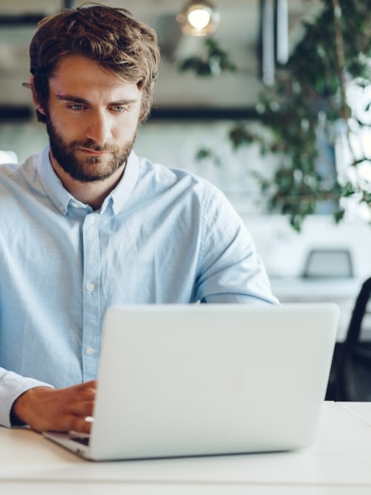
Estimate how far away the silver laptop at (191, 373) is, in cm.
94.5
